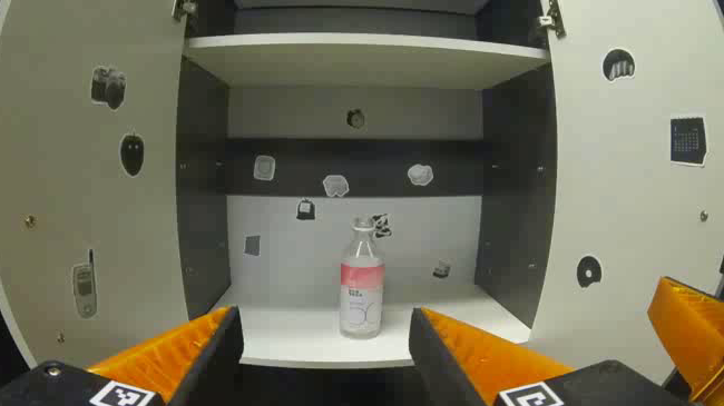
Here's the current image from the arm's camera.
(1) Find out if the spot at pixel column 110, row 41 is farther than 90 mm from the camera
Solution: yes
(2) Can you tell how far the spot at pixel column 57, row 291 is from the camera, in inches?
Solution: approximately 6.4 in
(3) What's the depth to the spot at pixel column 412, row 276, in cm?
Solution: approximately 65.9 cm
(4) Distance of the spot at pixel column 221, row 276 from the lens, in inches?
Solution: approximately 22.6 in
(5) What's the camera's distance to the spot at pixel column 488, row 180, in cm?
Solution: approximately 62.3 cm
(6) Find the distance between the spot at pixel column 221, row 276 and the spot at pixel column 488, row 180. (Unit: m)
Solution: approximately 0.512 m
